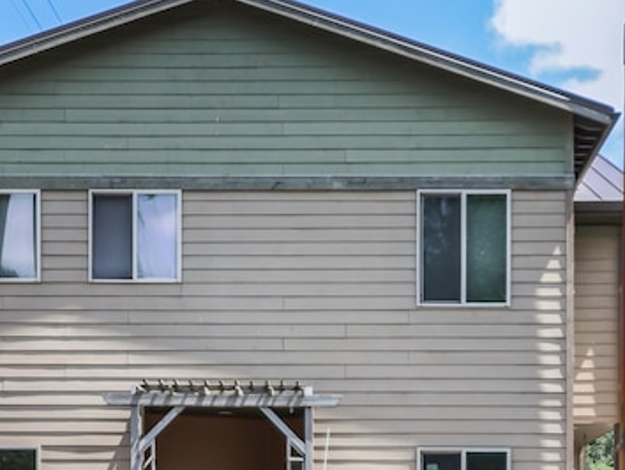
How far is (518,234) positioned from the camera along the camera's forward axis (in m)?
15.3

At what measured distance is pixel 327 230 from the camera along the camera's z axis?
15.2 metres

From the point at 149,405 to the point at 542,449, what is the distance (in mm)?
4537

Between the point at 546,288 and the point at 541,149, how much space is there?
5.31ft

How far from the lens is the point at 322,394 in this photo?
48.7 ft

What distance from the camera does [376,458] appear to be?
1487 centimetres

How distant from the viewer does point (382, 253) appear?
15246mm

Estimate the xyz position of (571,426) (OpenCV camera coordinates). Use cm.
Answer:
(295, 219, 1504)

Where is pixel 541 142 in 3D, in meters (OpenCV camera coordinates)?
(2.64, -1.07, 15.42)

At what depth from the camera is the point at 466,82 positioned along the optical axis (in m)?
15.4

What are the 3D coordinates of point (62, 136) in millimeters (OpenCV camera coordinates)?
(-2918, -1149, 15169)

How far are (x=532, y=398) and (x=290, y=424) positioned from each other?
297cm

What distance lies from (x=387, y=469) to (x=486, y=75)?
4.62 metres

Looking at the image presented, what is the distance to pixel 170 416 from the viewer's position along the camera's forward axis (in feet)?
46.3

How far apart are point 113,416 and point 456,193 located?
473cm

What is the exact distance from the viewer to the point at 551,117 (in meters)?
15.5

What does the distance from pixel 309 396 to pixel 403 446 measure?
1.48 metres

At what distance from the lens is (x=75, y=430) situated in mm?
14721
